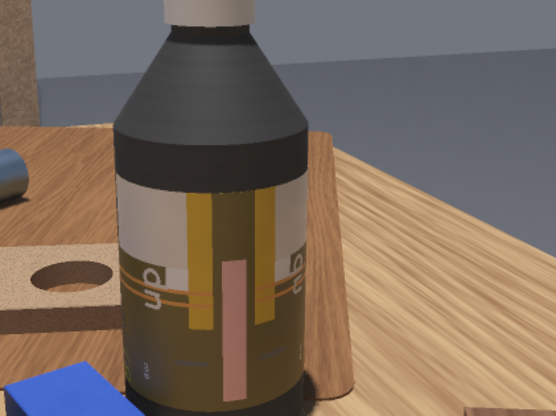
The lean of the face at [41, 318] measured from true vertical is 0°.
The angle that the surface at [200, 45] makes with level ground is 56°.
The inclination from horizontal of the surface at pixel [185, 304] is 90°.
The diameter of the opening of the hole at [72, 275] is 4 centimeters.
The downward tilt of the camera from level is 18°.
